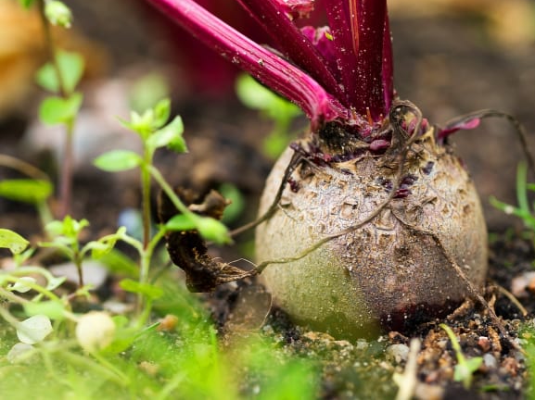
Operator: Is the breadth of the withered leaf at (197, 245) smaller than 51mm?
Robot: Yes.
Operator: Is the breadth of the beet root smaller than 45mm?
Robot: No.
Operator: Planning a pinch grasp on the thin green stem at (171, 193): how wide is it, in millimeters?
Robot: 2
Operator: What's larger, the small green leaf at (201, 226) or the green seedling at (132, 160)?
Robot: green seedling
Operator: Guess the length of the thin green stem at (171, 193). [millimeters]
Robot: 21
